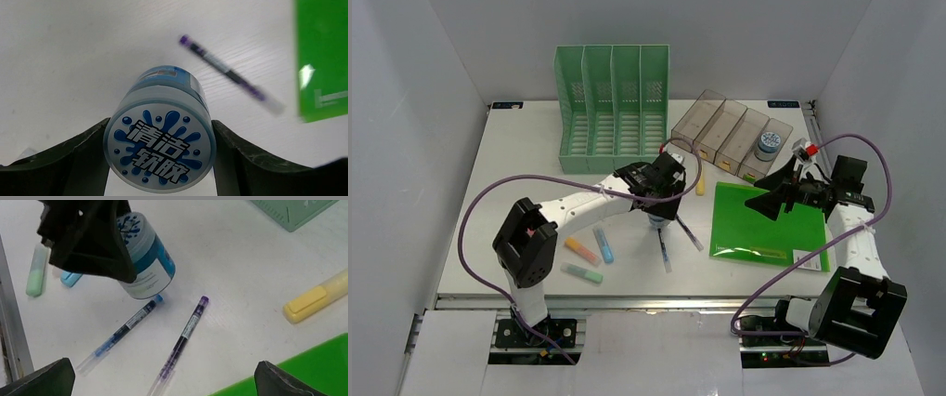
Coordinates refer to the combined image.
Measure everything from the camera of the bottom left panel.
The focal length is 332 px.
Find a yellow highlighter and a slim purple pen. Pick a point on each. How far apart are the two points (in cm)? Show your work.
Yellow highlighter: pixel (338, 285), depth ≈ 34.1 cm
Slim purple pen: pixel (181, 340), depth ≈ 38.3 cm
Gap across the image ≈ 17.2 cm
Depth gap = 38.3 - 34.1 = 4.2 cm
Distance = √(gap across the image² + depth gap²) = √(17.2² + 4.2²) = 17.7 cm
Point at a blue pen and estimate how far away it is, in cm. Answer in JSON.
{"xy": [123, 332], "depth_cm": 42.2}
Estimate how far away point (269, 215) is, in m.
0.43
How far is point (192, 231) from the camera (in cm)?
47.3
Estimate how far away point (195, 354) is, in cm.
37.6
